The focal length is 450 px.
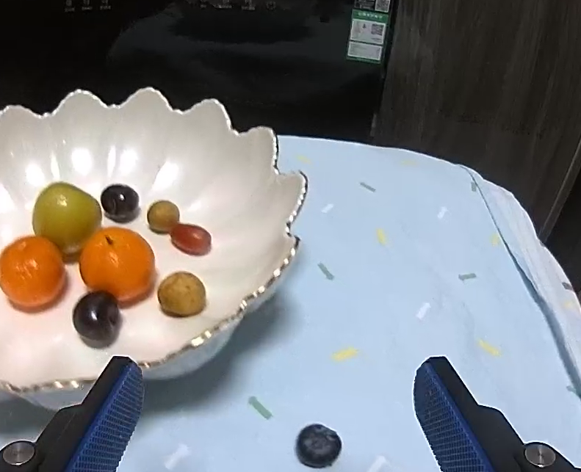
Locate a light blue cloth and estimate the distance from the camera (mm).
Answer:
(419, 261), 313 mm

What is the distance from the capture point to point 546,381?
0.233 meters

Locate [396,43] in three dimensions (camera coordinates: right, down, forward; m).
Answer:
(0.131, -0.236, 0.509)

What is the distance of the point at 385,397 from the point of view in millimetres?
228

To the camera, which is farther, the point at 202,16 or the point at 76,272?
the point at 202,16

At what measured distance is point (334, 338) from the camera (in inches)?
10.20

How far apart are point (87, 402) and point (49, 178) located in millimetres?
293

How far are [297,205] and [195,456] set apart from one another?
0.145 meters

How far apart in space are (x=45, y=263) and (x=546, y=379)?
1.010 ft

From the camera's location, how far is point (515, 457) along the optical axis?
7.1cm

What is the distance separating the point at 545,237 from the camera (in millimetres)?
669

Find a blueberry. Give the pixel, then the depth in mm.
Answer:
(320,445), 193 mm

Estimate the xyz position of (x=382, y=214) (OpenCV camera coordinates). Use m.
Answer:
(0.073, -0.017, 0.353)

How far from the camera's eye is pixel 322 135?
59.8 centimetres

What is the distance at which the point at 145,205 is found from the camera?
12.89 inches

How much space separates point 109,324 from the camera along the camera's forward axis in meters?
0.225

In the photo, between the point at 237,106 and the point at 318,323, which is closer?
the point at 318,323

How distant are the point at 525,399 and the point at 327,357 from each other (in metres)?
0.121

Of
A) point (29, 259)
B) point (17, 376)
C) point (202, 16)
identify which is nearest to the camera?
point (17, 376)
